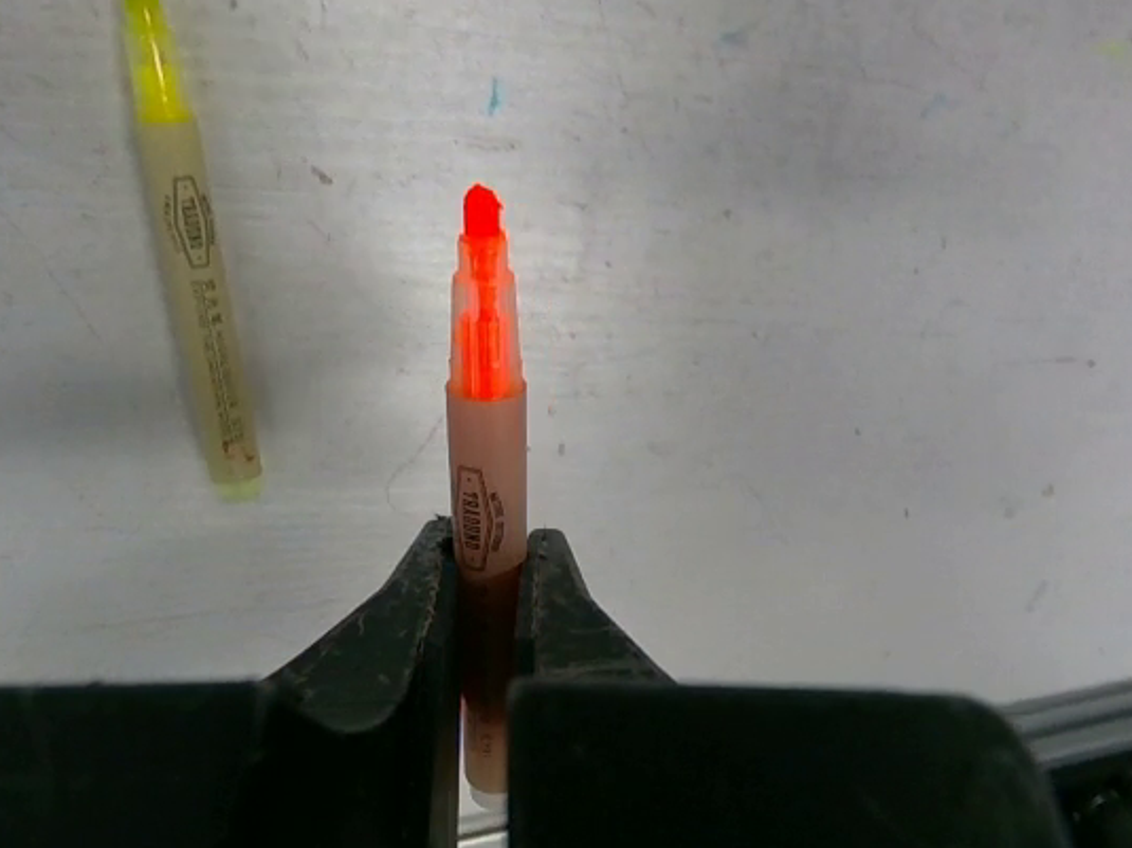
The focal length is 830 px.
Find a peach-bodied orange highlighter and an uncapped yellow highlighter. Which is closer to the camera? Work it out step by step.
Peach-bodied orange highlighter: pixel (487, 413), depth ~ 10.9 cm
Uncapped yellow highlighter: pixel (189, 254), depth ~ 16.5 cm
Comparison: 10.9 < 16.5
Closer: peach-bodied orange highlighter
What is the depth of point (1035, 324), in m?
0.26
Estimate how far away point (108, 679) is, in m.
0.21
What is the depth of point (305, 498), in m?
0.20
